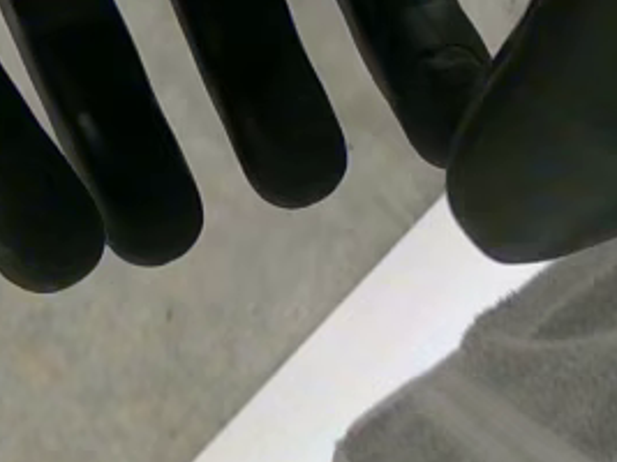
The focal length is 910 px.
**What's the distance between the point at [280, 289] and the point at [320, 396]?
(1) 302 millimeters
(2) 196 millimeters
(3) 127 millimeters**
3

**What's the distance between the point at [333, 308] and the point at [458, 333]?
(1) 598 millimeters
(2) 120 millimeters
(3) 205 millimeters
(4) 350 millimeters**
3

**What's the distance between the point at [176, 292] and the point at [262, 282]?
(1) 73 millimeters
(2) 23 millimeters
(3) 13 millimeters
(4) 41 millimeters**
1

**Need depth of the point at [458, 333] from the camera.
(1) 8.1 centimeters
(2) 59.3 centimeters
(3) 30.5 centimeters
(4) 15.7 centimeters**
2

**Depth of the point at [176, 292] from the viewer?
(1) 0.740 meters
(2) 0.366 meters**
1

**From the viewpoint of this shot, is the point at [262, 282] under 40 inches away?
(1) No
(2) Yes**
2

